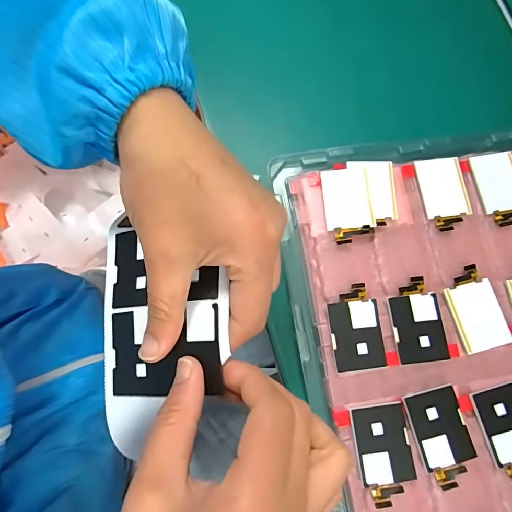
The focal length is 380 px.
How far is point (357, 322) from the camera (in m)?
0.261
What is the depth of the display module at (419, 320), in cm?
26.8
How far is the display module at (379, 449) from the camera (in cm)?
24.6
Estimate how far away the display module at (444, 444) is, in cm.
25.0
